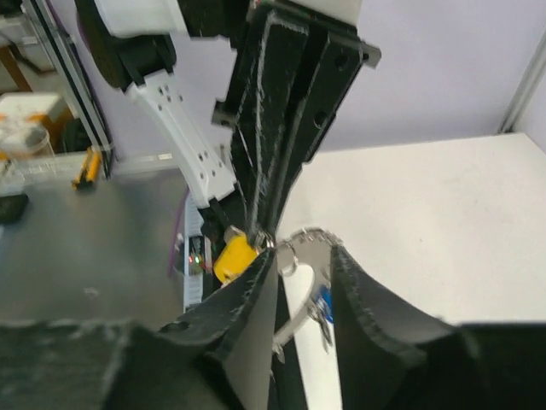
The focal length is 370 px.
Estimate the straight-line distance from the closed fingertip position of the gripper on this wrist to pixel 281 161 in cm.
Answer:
7.5

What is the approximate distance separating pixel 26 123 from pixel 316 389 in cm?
118.5

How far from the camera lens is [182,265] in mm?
661

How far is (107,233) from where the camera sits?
2.352 ft

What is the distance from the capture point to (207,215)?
0.591m

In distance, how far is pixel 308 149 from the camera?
0.688ft

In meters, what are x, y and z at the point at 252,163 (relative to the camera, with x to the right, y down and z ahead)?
(-0.012, -0.025, 0.225)

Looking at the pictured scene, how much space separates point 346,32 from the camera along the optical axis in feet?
0.644

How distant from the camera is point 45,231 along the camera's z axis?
28.65 inches

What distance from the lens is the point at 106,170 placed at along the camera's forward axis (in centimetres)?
82.5

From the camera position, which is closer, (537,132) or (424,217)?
(424,217)

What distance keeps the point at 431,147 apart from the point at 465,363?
0.925m

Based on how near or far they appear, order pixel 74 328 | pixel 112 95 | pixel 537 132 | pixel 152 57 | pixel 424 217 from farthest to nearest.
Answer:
pixel 537 132
pixel 112 95
pixel 424 217
pixel 152 57
pixel 74 328

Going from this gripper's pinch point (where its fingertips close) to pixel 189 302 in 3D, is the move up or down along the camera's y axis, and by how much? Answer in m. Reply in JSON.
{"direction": "down", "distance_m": 0.139}

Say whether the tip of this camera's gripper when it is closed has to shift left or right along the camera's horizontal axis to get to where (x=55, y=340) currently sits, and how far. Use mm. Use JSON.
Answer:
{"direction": "left", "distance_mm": 32}

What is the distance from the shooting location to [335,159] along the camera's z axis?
845 mm

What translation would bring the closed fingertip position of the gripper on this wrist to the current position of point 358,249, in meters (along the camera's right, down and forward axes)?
(0.146, 0.063, 0.517)

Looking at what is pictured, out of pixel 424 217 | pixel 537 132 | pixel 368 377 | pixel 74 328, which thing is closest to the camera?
pixel 74 328

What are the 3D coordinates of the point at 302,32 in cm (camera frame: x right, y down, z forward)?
(1.5, -8.7, 18.6)

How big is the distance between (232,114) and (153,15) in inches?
7.85

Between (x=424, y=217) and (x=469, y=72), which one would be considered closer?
(x=424, y=217)

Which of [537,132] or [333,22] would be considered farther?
[537,132]

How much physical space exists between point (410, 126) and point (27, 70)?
2684 millimetres

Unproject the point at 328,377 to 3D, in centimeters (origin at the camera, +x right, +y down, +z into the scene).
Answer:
(8.0, 24.7, 51.7)

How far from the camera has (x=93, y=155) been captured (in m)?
0.843

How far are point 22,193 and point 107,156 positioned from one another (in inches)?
6.75
